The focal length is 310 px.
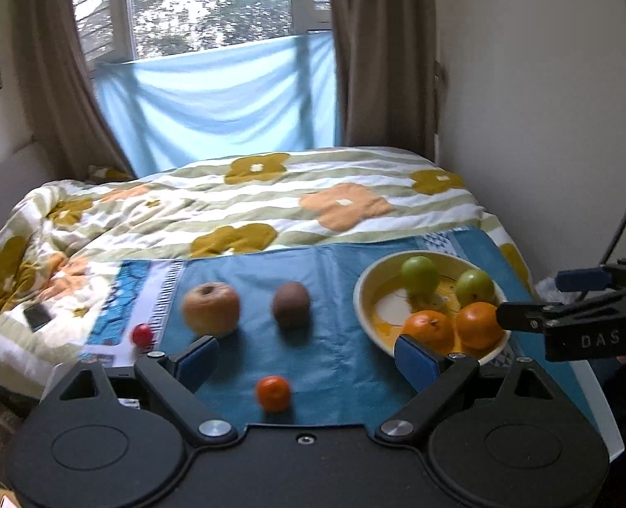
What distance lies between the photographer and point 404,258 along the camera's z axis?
1.365ft

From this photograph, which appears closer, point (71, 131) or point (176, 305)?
point (176, 305)

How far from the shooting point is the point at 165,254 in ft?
2.750

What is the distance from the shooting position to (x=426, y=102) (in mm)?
1331

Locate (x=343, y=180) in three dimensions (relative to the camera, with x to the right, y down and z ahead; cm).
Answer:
(10.9, -26.7, 109.6)

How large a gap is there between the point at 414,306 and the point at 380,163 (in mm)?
942

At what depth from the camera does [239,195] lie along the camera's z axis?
41.83 inches

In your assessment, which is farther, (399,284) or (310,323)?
(399,284)

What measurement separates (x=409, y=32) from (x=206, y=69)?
3.314ft

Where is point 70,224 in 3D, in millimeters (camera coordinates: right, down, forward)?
(-930, -129, 918)

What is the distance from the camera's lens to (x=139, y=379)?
0.265ft

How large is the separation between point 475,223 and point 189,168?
1.154 m

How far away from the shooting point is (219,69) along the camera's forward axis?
4.301ft

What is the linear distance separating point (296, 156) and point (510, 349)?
1129 mm

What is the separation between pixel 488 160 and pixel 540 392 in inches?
48.92

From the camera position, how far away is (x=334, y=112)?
1.547 m

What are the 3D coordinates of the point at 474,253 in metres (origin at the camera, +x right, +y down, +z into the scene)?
(0.262, -0.004, 0.454)

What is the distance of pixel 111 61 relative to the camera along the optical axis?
1142mm

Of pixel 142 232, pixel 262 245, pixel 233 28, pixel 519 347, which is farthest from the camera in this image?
pixel 233 28

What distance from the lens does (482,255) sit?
44.5 cm

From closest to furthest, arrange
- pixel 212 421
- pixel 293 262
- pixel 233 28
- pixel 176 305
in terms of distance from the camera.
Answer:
pixel 212 421 → pixel 176 305 → pixel 293 262 → pixel 233 28

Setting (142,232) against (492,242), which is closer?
(492,242)

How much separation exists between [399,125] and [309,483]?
162.9 cm
